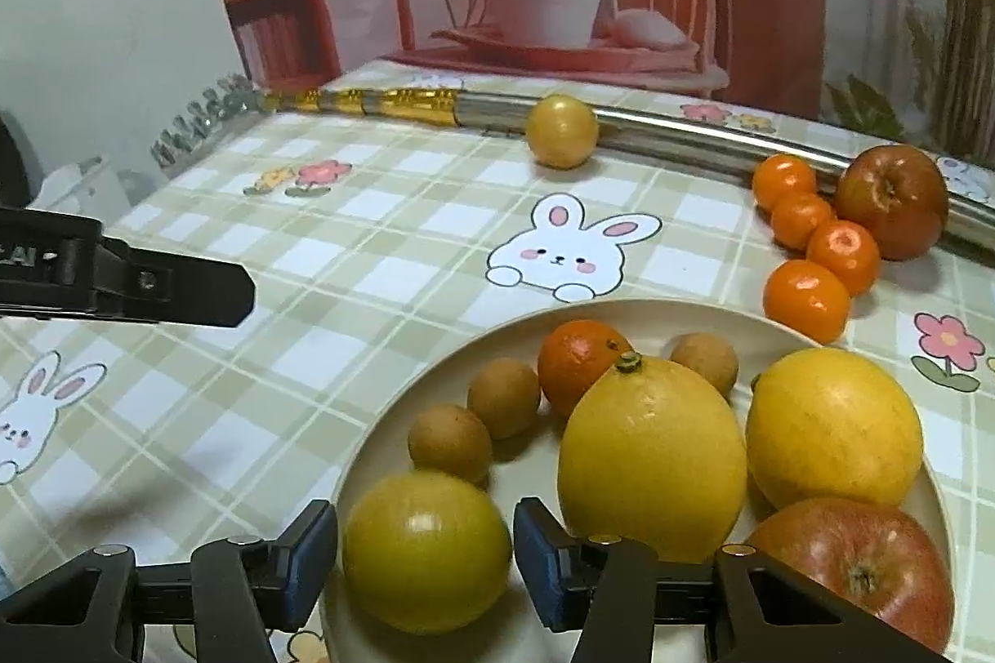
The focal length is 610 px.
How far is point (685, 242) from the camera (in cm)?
29.8
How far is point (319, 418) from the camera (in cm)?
25.3
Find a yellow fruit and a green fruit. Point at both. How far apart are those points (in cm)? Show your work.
Yellow fruit: pixel (650, 456), depth ≈ 14.0 cm
Green fruit: pixel (428, 548), depth ≈ 13.2 cm
Offset across the image ≈ 5.7 cm
Depth offset = 14.0 - 13.2 = 0.8 cm
Straight-line distance = √(offset across the image² + depth offset²) = √(5.7² + 0.8²) = 5.8 cm
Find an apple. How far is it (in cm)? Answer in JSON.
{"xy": [872, 555], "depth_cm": 10.7}
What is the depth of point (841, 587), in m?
0.10
